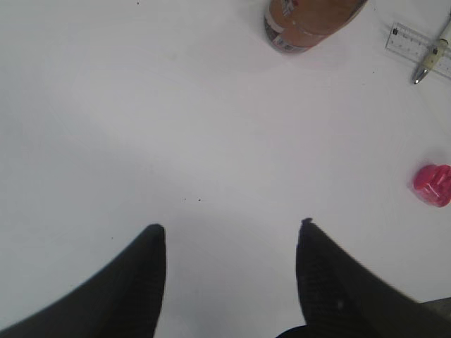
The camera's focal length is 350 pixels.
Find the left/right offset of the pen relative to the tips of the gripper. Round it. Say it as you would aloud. Right by twenty-one centimetres.
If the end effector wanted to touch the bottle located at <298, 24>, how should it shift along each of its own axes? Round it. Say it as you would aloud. Right by five centimetres, then up by seven centimetres, then forward by nineteen centimetres.
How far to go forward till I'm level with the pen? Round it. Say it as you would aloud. Twenty-seven centimetres.
